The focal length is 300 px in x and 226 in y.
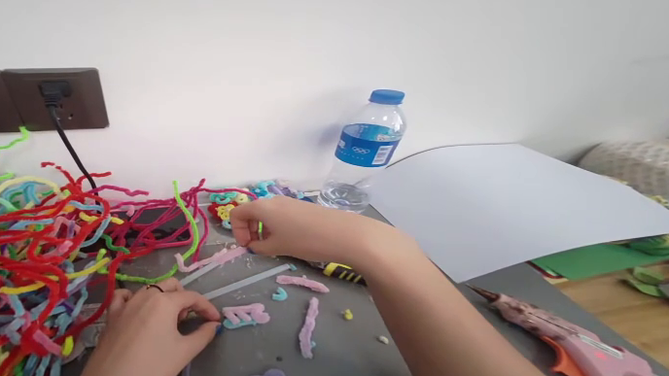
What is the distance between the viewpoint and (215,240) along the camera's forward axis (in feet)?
1.230

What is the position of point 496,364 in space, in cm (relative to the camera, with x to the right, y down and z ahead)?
(7.8, 12.7, 24.1)

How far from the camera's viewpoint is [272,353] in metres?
0.295

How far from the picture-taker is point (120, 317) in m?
0.216

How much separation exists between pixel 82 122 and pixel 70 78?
0.063m

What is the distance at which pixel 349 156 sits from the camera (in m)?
0.405

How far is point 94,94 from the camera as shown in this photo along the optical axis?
217mm

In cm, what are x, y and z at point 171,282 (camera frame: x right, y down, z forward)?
(-14.7, 12.4, 27.5)

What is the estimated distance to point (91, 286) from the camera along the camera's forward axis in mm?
256

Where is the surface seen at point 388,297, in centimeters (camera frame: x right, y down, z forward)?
(2.7, 8.8, 23.2)

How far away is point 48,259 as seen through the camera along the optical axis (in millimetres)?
169

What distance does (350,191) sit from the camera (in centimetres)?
51.7

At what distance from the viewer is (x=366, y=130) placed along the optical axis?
1.273ft

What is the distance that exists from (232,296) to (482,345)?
0.195m
